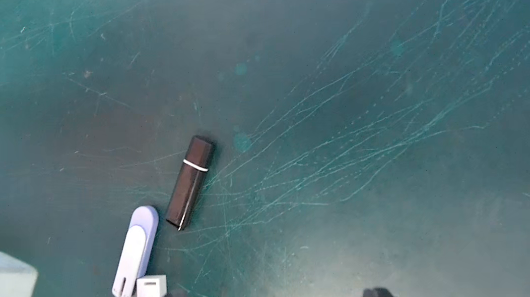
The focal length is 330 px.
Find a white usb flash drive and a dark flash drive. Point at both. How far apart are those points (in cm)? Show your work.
White usb flash drive: pixel (137, 247), depth ≈ 22.7 cm
Dark flash drive: pixel (196, 161), depth ≈ 22.2 cm
Offset across the image ≈ 6.9 cm
Depth offset = 22.7 − 22.2 = 0.5 cm
Distance = √(offset across the image² + depth offset²) = √(6.9² + 0.5²) = 6.9 cm
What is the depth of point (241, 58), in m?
0.23
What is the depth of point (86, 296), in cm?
24.4
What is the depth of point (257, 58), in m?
0.23
